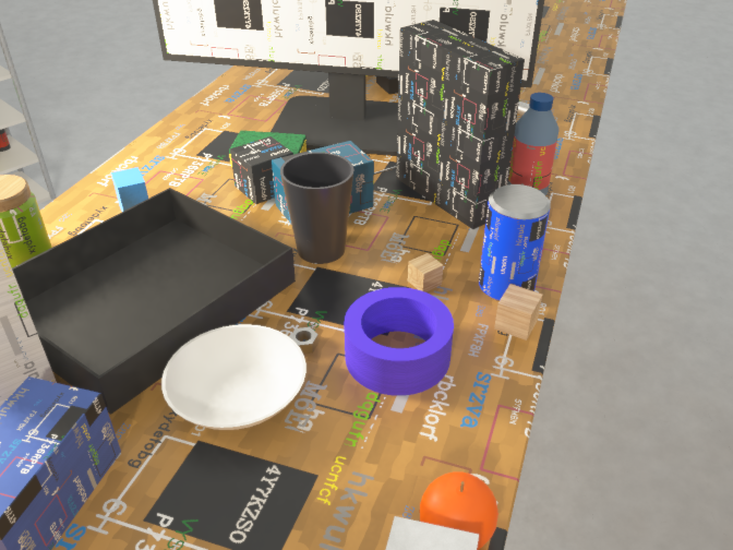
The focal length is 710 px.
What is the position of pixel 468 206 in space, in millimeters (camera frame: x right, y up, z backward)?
(131, 88, -909)

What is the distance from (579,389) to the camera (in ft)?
6.010

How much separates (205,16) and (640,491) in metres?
1.332

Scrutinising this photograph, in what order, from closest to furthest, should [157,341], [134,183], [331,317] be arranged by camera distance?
[157,341] < [331,317] < [134,183]

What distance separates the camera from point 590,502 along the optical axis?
156.5 cm

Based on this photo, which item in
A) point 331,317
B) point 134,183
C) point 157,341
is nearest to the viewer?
point 157,341

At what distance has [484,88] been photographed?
2.636 ft

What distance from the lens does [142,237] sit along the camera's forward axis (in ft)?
2.956

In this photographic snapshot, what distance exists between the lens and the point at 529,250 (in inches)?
29.76

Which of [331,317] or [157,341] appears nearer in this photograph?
[157,341]

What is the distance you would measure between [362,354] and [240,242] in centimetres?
26.2

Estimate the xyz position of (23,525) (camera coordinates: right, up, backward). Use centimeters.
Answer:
(-24.9, -18.3, -53.5)

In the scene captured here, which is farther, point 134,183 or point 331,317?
point 134,183

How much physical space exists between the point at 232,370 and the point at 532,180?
1.596ft

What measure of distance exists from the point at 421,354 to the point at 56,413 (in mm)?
314

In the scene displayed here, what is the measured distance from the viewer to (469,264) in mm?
862

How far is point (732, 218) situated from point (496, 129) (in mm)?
1980

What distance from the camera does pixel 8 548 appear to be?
1.717ft

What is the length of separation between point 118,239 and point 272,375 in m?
0.296

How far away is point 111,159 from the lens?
1060mm

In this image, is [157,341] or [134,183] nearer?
[157,341]

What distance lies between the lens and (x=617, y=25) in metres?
1.539

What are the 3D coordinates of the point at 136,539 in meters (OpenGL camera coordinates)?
(-0.183, -0.211, -0.580)
